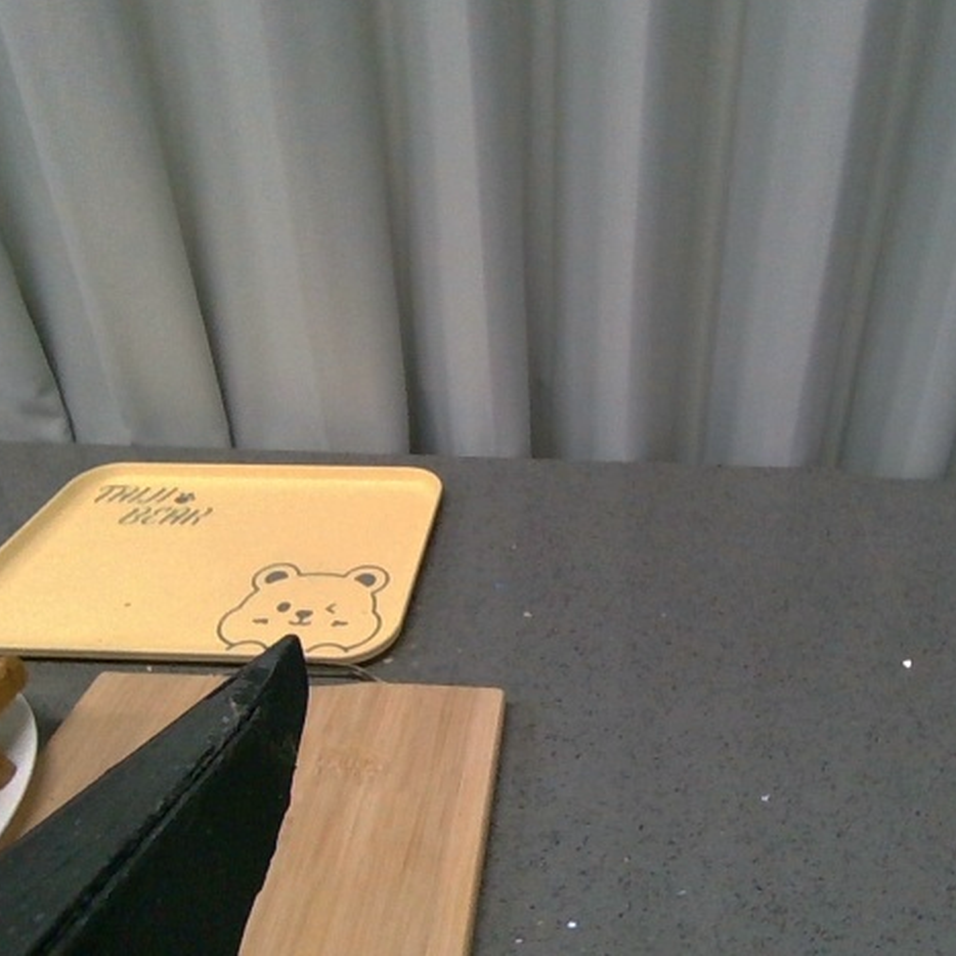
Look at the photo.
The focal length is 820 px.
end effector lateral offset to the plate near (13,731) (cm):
left 29
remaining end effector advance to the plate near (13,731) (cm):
22
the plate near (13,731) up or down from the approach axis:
down
